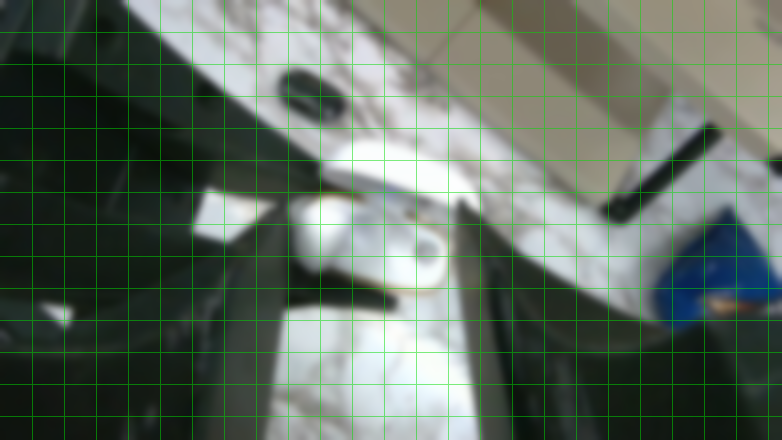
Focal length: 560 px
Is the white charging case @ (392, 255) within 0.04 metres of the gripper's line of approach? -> yes
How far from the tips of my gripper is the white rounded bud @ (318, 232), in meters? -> 0.018
